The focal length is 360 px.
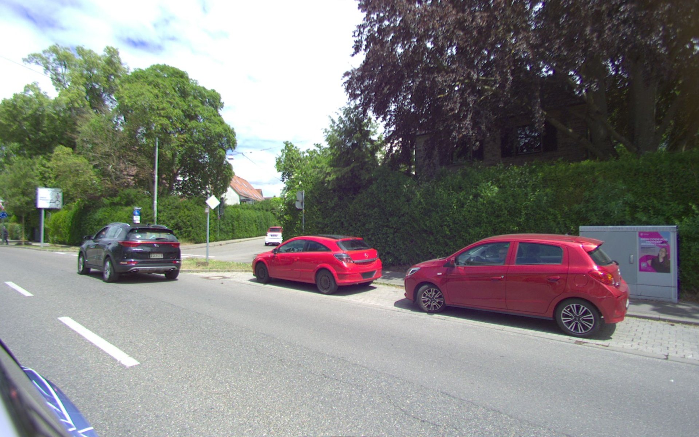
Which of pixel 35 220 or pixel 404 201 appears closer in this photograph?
pixel 404 201

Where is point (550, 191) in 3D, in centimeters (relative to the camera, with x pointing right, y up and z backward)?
(548, 68, -963)

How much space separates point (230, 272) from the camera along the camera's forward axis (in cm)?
1310

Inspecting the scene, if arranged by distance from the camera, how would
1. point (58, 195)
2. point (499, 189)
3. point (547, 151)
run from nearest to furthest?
point (499, 189) → point (547, 151) → point (58, 195)

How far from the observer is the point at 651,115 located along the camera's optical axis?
11.7 meters

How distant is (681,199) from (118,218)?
104ft

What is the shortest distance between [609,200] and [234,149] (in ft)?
102

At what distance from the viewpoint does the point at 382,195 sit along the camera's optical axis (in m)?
12.9

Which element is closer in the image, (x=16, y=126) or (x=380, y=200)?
(x=380, y=200)

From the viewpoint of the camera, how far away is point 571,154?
16765 millimetres

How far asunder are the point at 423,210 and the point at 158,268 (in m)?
7.95

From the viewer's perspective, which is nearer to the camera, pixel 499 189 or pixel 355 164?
pixel 499 189

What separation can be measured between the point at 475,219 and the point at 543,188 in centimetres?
194

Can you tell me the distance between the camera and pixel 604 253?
5.60m

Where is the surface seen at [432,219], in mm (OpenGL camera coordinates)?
(2841, -66, -11700)

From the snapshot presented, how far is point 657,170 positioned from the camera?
8439mm

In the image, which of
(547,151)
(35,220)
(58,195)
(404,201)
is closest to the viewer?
(404,201)

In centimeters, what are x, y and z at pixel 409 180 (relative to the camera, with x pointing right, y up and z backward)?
(232, 125, -1286)

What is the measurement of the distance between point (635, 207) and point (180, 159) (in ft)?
105

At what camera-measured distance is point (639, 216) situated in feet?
27.1

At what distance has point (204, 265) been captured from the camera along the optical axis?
13656mm

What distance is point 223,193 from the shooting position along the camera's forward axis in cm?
3527

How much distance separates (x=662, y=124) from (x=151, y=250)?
56.8ft
